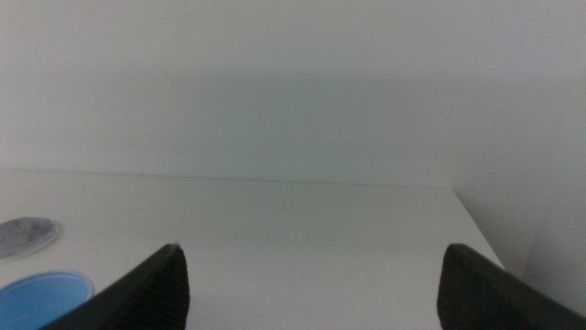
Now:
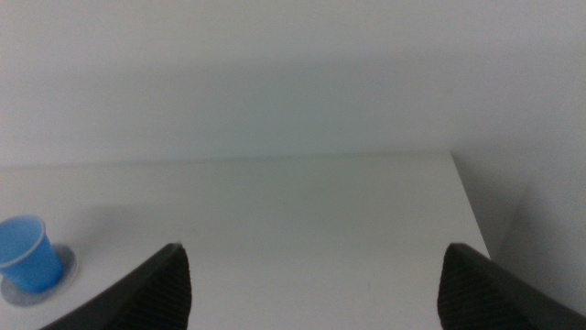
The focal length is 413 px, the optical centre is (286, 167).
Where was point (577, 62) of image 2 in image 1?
[568, 97]
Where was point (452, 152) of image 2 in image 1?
[456, 190]
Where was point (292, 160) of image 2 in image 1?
[294, 185]
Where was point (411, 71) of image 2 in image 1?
[413, 93]
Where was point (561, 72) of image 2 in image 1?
[554, 106]
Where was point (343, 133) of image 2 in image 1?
[347, 157]
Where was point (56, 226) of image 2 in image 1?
[44, 212]
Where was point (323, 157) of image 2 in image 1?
[326, 184]
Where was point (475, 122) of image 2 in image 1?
[476, 155]
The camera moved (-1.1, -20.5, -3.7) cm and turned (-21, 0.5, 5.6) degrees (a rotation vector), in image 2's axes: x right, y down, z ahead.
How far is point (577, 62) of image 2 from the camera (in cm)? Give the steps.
Match in image 1: (568, 97)
Lens distortion: small
With the camera's turn undone = (568, 97) rotated by (21, -0.5, -5.6) degrees = (590, -110)
Parallax in y = -110 - 62 = -172 px
Pixels from centre = -110 - 167 = -277 px
Depth = (focal length * move down - pixels from centre * move ahead) / parallax = (413 * (-20.5) - (-277) * (-3.7)) / (-172) = (-8466.5 - 1024.9) / (-172) = -9491.4 / (-172) = 55.2 cm
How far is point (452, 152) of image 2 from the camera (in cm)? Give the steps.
Match in image 1: (456, 190)
Lens distortion: small
With the camera's turn undone = (456, 190) rotated by (21, -0.5, -5.6) degrees = (455, 17)
Parallax in y = 17 - 152 = -135 px
Pixels from centre = 17 - 167 = -150 px
Depth = (focal length * move down - pixels from centre * move ahead) / parallax = (413 * (-20.5) - (-150) * (-3.7)) / (-135) = (-8466.5 - 555) / (-135) = -9021.5 / (-135) = 66.8 cm
